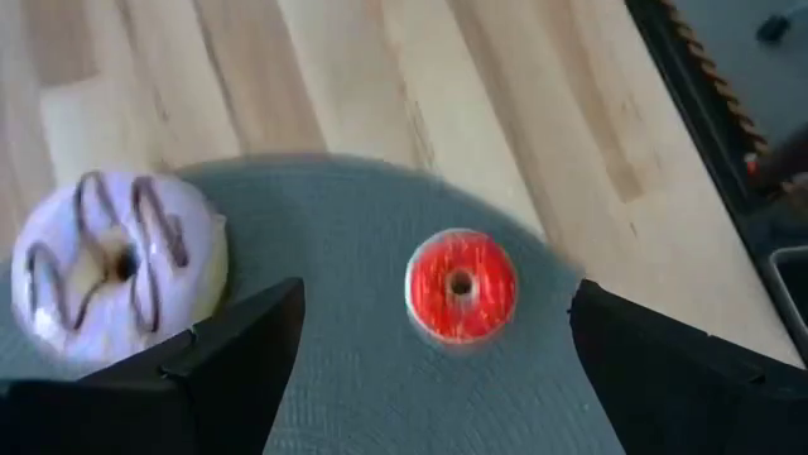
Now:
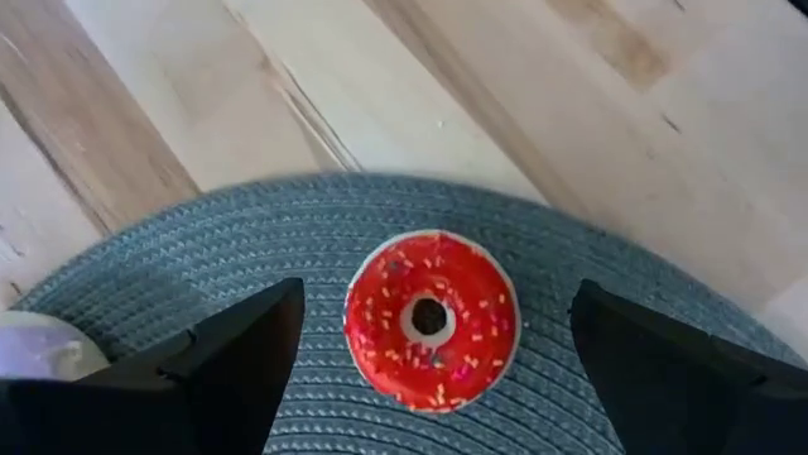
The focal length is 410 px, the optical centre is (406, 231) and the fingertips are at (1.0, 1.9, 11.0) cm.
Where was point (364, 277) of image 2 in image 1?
[428, 247]
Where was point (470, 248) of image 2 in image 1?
[499, 249]
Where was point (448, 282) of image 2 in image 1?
[480, 266]
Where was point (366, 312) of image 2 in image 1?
[429, 267]
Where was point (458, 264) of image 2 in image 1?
[489, 257]
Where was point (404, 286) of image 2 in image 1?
[452, 261]
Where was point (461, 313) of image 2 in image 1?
[484, 286]
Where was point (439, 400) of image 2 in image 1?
[457, 331]
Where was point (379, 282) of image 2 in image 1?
[437, 254]
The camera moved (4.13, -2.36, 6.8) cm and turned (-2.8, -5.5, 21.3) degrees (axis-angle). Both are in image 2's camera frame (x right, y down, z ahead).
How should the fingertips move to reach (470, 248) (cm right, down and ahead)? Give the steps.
In image 1: (499, 249)
Lens distortion: small
With the camera's turn undone = (499, 249) rotated by (2.8, 5.5, -21.3) degrees = (537, 186)
Disparity in x = 537 - 470 = 67 px
Pixels from centre = 537 - 406 = 131 px
Depth = (focal length × move right - pixels from centre × move ahead) / disparity = (410 × 4.13 - 131 × 6.8) / 67 = (1693.3 - 890.8) / 67 = 802.5 / 67 = 12.0 cm
Right of the camera = (x - centre x) × depth / focal length = (470 - 406) × 12.0 / 410 = 1.9 cm
Down from the camera = (y - centre y) × depth / focal length = (248 - 231) × 12.0 / 410 = 0.5 cm
From the fingertips = (right, down, depth) - fingertips = (1.9, 0.5, 12.0) - (1.0, 1.9, 11.0) = (0.9, -1.4, 1.0) cm
Between the fingers? maybe
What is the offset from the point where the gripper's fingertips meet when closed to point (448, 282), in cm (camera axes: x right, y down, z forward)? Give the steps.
In image 1: (480, 266)
Lens distortion: small
With the camera's turn undone = (480, 266) rotated by (2.8, 5.5, -21.3) degrees = (525, 210)
Disparity in x = 525 - 448 = 77 px
Pixels from centre = 525 - 406 = 119 px
Depth = (focal length × move right - pixels from centre × move ahead) / disparity = (410 × 4.13 - 119 × 6.8) / 77 = (1693.3 - 809.2) / 77 = 884.1 / 77 = 11.5 cm
Right of the camera = (x - centre x) × depth / focal length = (448 - 406) × 11.5 / 410 = 1.2 cm
Down from the camera = (y - centre y) × depth / focal length = (282 - 231) × 11.5 / 410 = 1.4 cm
From the fingertips = (right, down, depth) - fingertips = (1.2, 1.4, 11.5) - (1.0, 1.9, 11.0) = (0.2, -0.5, 0.5) cm
Between the fingers? maybe
